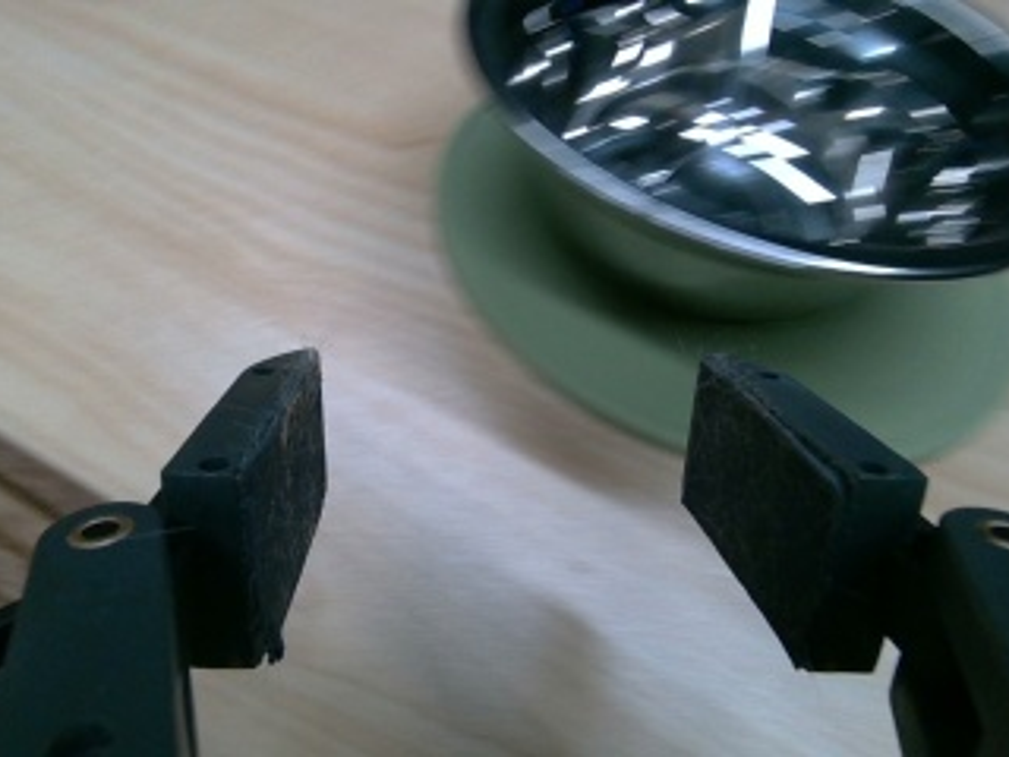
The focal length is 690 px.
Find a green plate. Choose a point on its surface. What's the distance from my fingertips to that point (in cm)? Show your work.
Where the fingertips would meet: pixel (503, 418), depth: about 11.2 cm
Green plate: pixel (909, 354), depth: about 16.4 cm
Ahead = object depth - fingertip depth = 16.4 - 11.2 = 5.2 cm
Right of the fingertips: about 10.2 cm
Down from the fingertips: about -1.2 cm
Distance = sqrt(ahead^2 + right^2 + down^2) = sqrt(5.2^2 + 10.2^2 + (-1.2)^2) = 11.5 cm
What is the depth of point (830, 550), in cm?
6.9
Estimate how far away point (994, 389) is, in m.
0.161
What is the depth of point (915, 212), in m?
0.168
